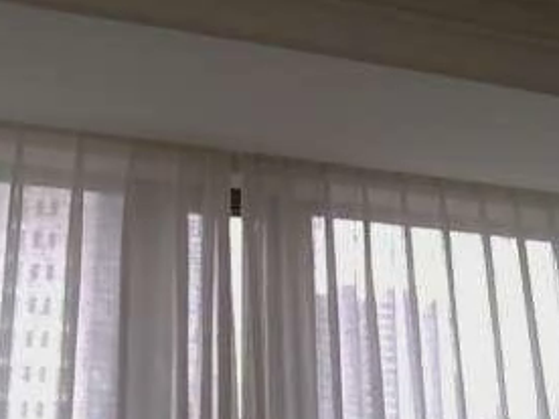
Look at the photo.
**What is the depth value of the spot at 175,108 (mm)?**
2467 mm

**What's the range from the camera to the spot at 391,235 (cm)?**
308.5 cm

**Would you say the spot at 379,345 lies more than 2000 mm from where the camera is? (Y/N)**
Y

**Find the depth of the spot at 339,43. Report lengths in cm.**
214.7 cm

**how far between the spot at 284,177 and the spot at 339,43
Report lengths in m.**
0.935 m

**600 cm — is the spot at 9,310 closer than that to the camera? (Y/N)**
Y

